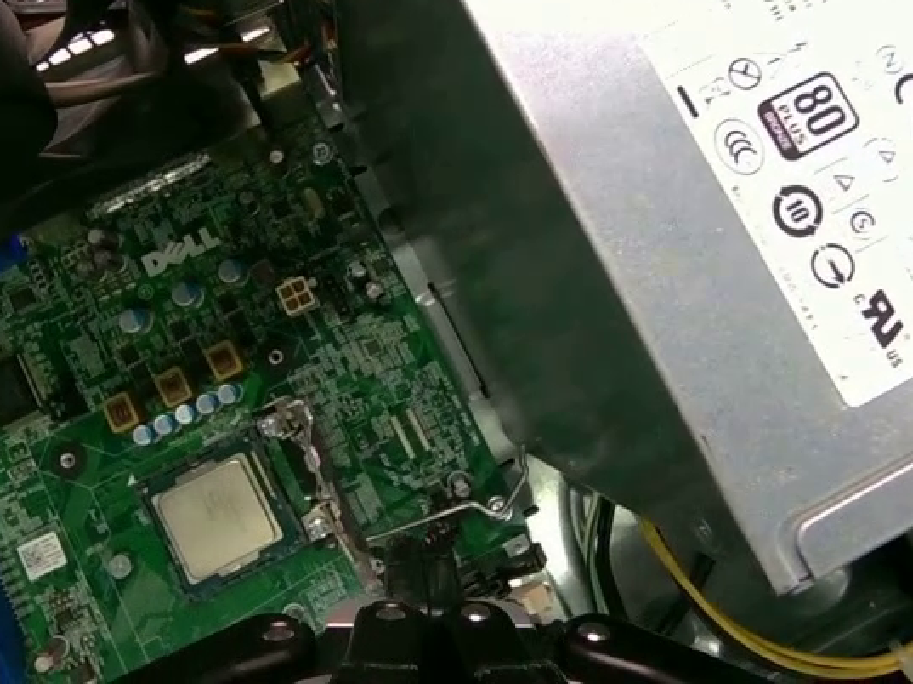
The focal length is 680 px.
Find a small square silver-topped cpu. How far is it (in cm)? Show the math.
Position in the image: (218, 521)
Endpoints: (198, 469), (241, 567)
Span in the image = sqrt((241 - 198)^2 + (567 - 469)^2) = 107 px
Real span: about 3.4 cm
Distance = focal length * real span / span in the image = 680 * 3.4 / 107 = 21.6 cm
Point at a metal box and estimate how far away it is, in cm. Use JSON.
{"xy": [623, 75], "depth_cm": 8.9}
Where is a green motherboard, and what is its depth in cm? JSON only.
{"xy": [199, 395], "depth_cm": 21.3}
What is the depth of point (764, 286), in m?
0.09
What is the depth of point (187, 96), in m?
0.16
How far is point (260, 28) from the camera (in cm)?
20.3
